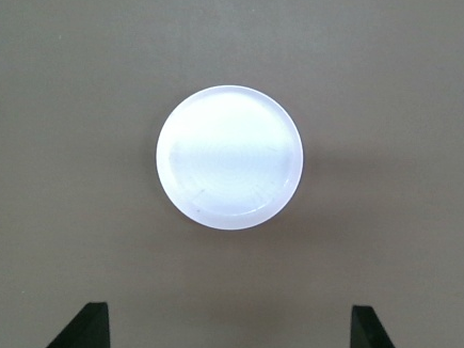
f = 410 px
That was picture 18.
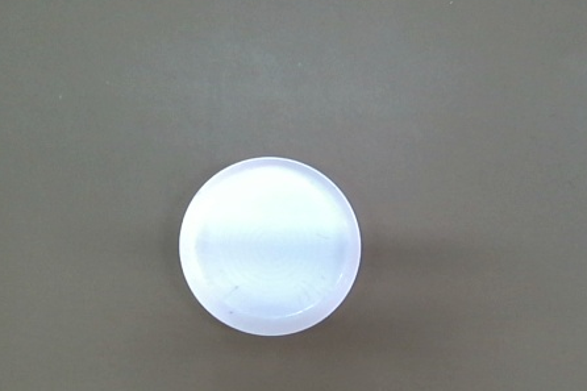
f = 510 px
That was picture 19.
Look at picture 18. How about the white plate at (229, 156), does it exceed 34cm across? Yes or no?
No.
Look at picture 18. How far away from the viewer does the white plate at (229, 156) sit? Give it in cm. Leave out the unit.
53.0
